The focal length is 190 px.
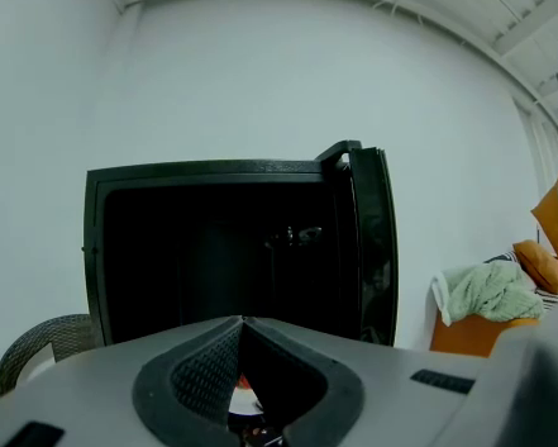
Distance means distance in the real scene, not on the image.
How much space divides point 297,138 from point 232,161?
65.8 centimetres

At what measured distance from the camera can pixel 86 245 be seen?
17.2 cm

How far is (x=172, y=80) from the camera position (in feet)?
2.348

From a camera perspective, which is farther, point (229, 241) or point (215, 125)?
point (215, 125)

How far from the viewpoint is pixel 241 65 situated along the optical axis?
794 mm

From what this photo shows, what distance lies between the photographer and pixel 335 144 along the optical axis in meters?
0.253

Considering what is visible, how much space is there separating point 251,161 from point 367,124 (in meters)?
0.915

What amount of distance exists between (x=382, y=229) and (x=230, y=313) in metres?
0.444

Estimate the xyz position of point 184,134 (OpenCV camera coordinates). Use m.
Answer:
(-0.394, -0.387, 0.707)

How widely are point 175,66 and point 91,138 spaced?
56.6cm

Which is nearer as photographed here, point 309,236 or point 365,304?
point 365,304

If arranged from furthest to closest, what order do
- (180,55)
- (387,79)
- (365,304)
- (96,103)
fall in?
(387,79)
(180,55)
(96,103)
(365,304)

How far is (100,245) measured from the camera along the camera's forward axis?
0.594 feet

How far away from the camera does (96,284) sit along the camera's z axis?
0.175 m

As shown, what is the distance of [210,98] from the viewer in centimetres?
74.7

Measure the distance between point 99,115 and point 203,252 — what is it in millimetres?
921

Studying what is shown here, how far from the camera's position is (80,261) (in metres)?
0.528

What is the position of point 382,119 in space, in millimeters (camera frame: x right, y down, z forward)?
(571, -544, 922)

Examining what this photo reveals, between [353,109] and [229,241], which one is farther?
[353,109]

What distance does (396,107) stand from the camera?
954mm

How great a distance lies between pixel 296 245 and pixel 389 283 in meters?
0.147

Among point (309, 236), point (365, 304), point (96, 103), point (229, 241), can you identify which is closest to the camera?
point (365, 304)

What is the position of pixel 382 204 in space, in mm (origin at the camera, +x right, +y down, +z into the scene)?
(129, -23, 230)
